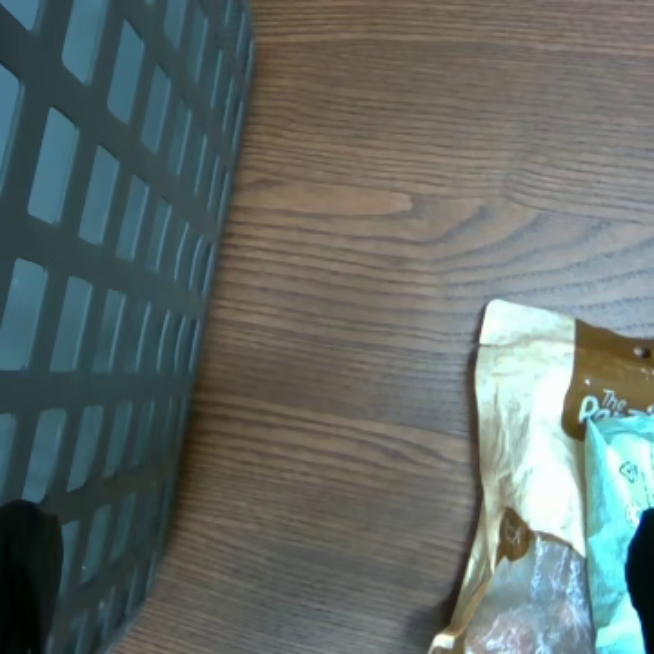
Which side of the frame should the tan snack bag at x=567, y=373 be slid toward to align with the gripper? -> Left
Does moving the gripper forward 20 centimeters result in the fingertips passing the tan snack bag at x=567, y=373? -> Yes
